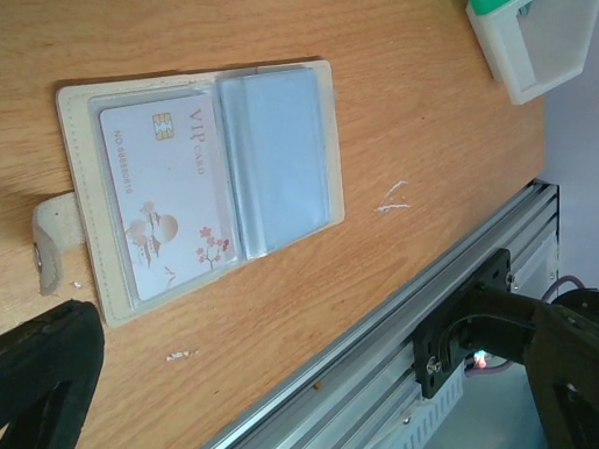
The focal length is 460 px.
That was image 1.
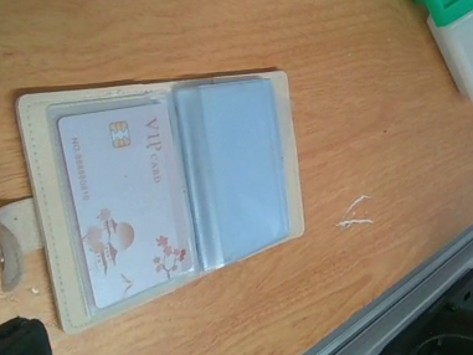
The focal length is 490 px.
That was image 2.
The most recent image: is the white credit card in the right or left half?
left
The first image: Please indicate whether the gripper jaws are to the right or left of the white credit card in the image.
right
